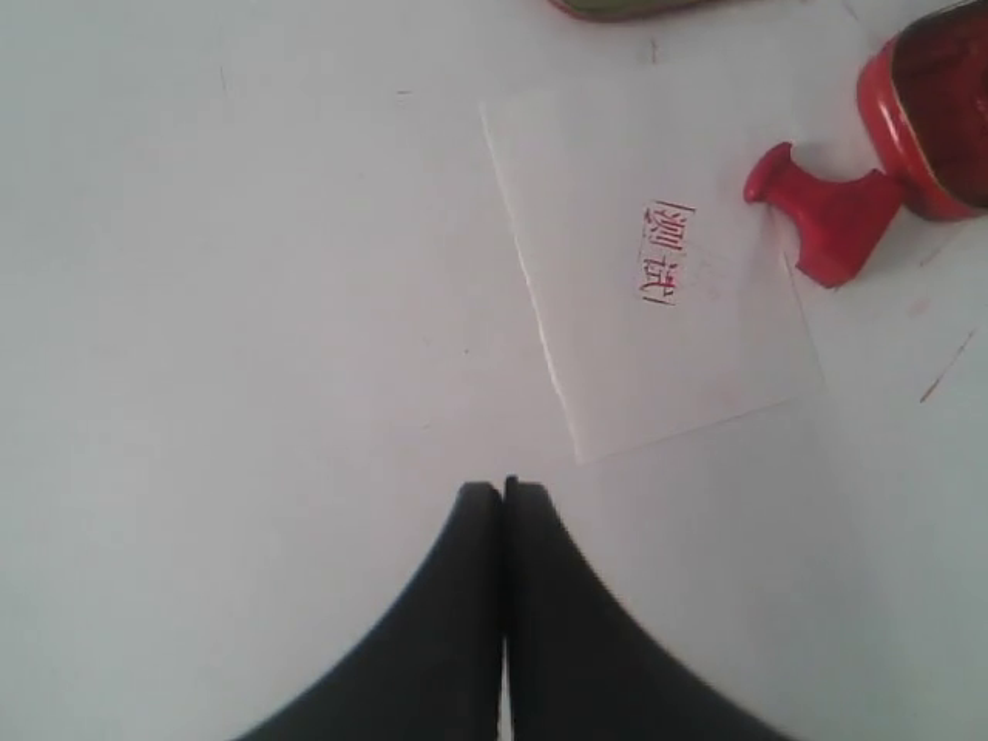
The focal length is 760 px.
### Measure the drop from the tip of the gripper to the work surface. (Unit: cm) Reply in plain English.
To bring its tips level with the work surface, the hand must descend 14.9 cm.

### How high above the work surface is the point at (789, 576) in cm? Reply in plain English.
The point at (789, 576) is 0.0 cm above the work surface.

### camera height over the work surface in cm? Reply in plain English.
The camera is 27.0 cm above the work surface.

